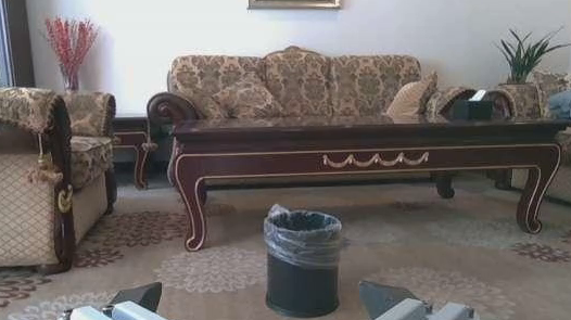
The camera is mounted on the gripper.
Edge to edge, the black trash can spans 20.5 centimeters.
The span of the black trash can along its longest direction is 34.1 centimeters.
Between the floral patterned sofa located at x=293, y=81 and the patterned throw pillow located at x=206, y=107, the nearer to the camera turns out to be the patterned throw pillow.
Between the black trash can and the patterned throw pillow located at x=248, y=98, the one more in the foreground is the black trash can.
